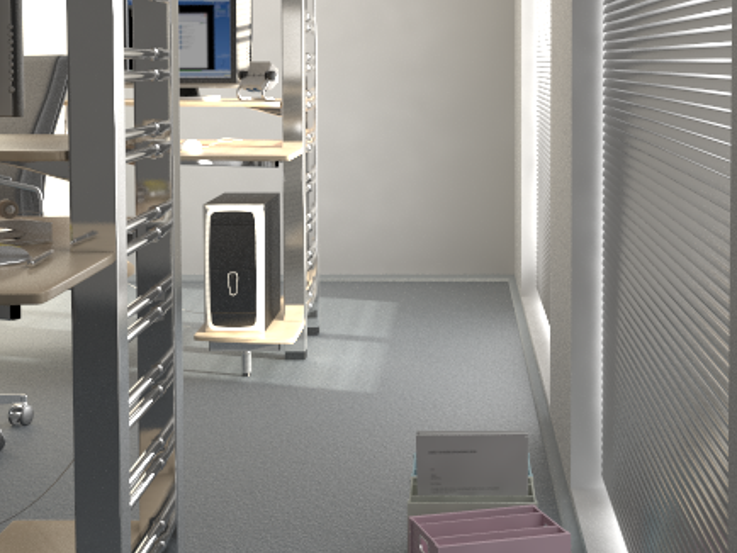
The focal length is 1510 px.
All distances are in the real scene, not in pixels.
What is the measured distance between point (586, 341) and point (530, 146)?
281 cm

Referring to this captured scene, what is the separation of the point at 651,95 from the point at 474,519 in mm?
843

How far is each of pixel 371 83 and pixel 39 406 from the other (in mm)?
2855

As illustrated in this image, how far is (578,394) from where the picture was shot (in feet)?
11.3

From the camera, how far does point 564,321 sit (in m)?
3.64

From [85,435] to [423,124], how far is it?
470cm

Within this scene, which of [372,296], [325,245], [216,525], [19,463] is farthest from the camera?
[325,245]

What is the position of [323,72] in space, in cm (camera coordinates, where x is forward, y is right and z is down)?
(696, -21, -95)

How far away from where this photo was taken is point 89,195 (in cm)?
236

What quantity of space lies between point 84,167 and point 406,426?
2.09 meters

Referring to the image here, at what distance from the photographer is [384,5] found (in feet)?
22.6

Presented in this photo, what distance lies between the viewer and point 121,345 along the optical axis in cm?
241

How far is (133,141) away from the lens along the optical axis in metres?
2.82

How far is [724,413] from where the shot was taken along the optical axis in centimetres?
183

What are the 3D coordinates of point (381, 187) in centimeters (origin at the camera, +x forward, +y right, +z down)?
(701, 6, -42)

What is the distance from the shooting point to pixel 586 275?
11.2ft

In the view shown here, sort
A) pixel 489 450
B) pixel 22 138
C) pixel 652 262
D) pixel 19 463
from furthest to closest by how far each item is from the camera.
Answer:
pixel 19 463 > pixel 489 450 > pixel 22 138 > pixel 652 262

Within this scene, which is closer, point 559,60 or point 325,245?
point 559,60

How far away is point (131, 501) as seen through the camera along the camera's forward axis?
2643 millimetres

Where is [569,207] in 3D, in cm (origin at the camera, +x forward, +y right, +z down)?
(343, 46, -16)

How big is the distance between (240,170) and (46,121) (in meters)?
3.00

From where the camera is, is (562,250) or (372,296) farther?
(372,296)

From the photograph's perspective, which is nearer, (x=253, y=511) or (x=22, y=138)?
(x=22, y=138)
